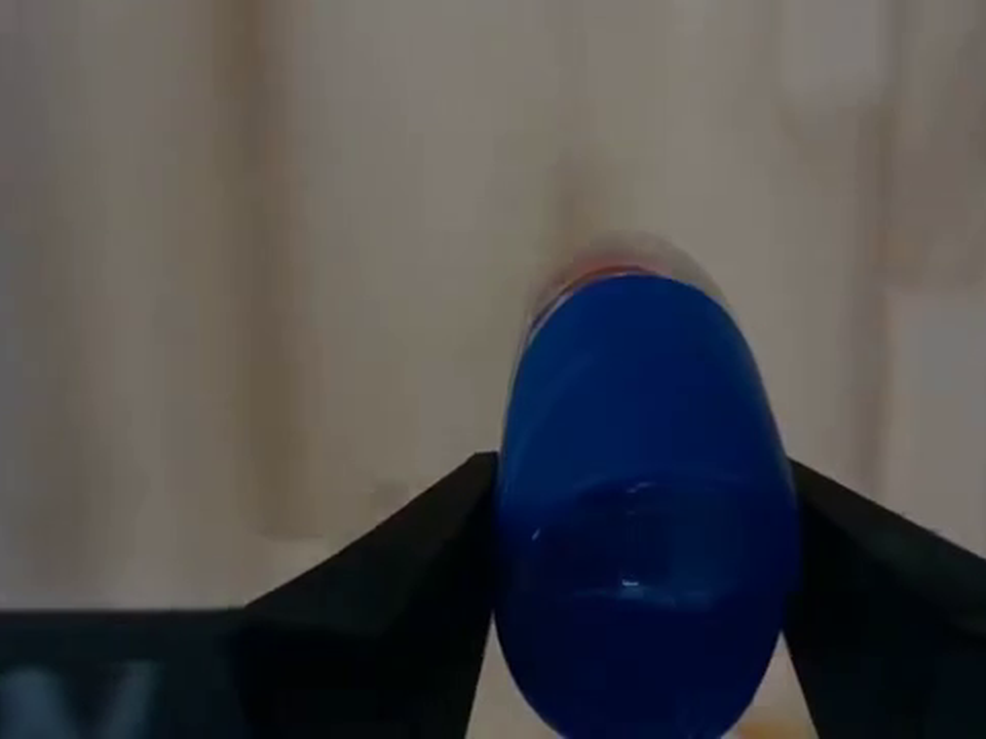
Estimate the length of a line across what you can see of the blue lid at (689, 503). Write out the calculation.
Physical size ≈ 3.7 cm
Edges: (496, 503), (795, 503)
Apparent size = 795 - 496 = 299 px
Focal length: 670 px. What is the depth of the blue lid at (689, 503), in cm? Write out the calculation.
Distance = focal length × physical size / apparent size = 670 × 3.7 / 299 = 8.3 cm
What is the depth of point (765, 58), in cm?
27.0
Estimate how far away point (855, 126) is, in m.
0.273
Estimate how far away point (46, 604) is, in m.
0.299
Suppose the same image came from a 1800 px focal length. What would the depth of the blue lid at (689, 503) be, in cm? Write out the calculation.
Distance = focal length × physical size / apparent size = 1800 × 3.7 / 299 = 22.3 cm
